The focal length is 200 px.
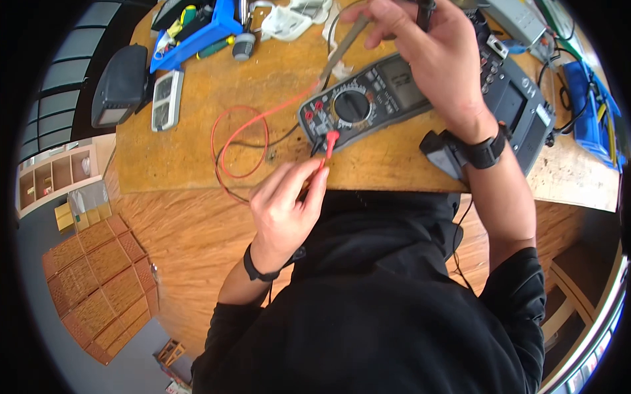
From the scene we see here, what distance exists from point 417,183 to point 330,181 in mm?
131

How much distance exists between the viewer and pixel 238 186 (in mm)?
355

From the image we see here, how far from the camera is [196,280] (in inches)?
77.69

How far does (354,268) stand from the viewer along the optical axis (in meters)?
0.27

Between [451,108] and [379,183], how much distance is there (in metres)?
0.17

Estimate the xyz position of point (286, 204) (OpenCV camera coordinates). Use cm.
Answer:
(-3.0, 0.8, 21.2)

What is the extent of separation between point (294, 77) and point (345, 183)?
188mm

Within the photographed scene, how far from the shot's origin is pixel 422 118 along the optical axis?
242 mm

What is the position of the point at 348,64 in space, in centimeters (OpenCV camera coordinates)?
(4.5, -19.9, 25.2)

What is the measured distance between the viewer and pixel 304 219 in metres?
0.24

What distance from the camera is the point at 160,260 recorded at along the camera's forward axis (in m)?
2.39

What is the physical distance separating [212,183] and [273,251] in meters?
0.22

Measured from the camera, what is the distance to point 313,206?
247 millimetres

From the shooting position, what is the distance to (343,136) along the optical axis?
0.25m

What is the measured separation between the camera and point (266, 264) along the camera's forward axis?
0.27 meters

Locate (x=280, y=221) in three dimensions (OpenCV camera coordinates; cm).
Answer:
(-3.7, 2.6, 21.4)
